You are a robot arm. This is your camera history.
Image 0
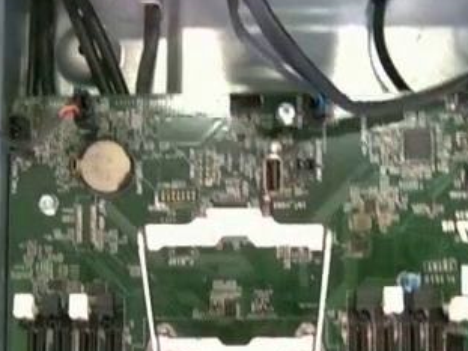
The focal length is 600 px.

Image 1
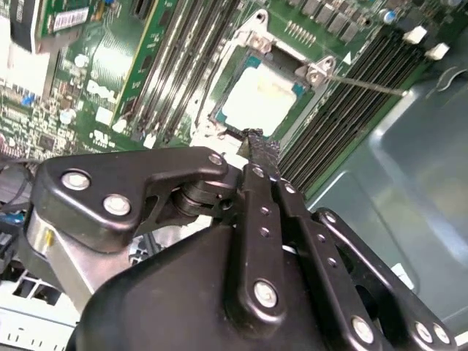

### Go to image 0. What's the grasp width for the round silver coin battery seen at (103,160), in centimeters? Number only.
2.0

